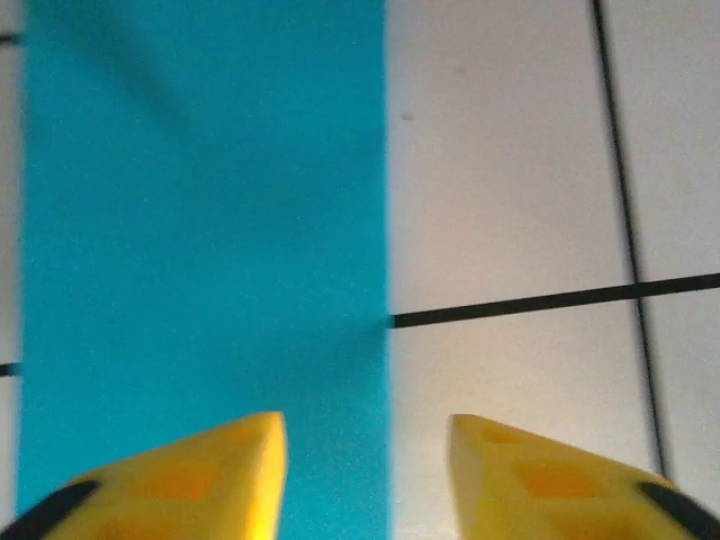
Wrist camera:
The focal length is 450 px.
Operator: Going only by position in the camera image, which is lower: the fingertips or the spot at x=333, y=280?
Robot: The fingertips
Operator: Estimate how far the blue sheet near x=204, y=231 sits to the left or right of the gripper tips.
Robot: Left 46 millimetres
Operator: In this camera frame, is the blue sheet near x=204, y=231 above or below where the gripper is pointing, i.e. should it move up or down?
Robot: Up
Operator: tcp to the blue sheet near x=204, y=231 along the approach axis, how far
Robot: 52 millimetres
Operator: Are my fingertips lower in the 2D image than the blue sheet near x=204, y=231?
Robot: Yes
